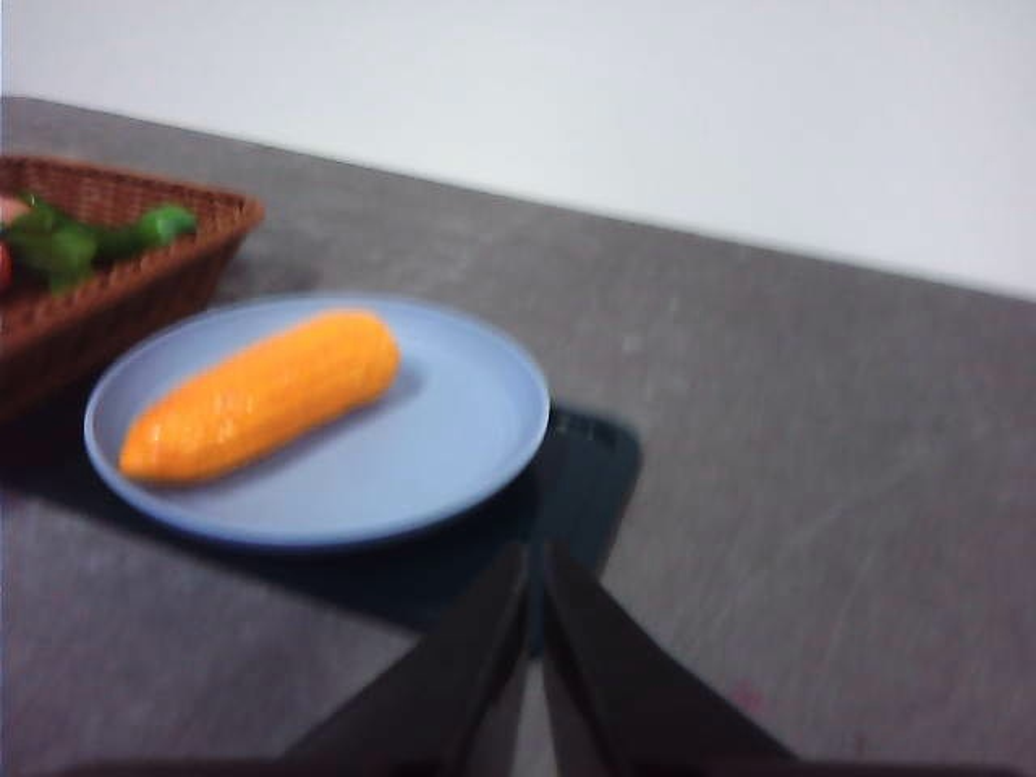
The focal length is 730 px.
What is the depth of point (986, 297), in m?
0.640
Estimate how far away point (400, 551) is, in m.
0.295
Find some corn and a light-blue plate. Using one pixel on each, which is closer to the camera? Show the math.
Corn: at (303, 376), depth ≈ 32.2 cm
Light-blue plate: at (458, 424), depth ≈ 36.3 cm
Depths: 32.2 < 36.3
Answer: corn
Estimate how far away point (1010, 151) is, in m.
0.606
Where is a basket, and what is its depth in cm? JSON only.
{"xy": [59, 339], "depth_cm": 33.2}
